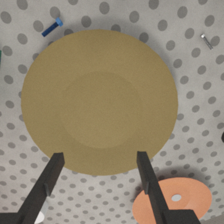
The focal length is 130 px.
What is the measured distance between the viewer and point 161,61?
0.630ft

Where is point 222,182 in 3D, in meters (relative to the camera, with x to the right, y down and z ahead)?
(0.267, 0.171, 0.319)

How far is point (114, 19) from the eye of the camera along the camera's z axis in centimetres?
18.9

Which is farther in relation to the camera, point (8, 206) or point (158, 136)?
point (8, 206)

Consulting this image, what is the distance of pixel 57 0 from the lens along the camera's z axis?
0.179 meters

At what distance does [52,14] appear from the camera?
0.605ft

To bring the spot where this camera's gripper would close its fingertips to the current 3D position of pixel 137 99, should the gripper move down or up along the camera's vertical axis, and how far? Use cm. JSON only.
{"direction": "up", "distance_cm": 6.2}

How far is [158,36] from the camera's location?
199 millimetres

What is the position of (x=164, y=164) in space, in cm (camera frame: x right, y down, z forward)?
(11.6, 11.6, 29.2)

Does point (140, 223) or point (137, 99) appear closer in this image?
point (137, 99)

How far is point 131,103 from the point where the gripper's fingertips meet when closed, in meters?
0.134

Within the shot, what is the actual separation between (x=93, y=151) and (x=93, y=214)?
0.207m

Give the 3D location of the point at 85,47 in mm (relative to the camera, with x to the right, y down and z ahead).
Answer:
(-37, -91, 187)

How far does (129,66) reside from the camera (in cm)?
20.4

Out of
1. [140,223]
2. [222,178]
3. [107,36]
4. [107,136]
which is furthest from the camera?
[140,223]

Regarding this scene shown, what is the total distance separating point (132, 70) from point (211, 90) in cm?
14.7

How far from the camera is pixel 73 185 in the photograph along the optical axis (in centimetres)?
30.6

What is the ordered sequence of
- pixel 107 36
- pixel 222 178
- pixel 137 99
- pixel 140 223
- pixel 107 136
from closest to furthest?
pixel 107 36
pixel 137 99
pixel 107 136
pixel 222 178
pixel 140 223

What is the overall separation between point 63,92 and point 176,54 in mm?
191

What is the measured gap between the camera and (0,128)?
247 millimetres

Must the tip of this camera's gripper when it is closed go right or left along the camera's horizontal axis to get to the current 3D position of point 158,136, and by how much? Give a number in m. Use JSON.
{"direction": "right", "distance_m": 0.096}

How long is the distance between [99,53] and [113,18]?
52 millimetres

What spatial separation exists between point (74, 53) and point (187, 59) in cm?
17.6

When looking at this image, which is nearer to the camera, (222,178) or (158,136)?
(158,136)

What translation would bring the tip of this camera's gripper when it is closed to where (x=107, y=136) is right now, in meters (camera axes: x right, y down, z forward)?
(0.001, 0.006, 0.137)

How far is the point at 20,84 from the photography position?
0.219 meters
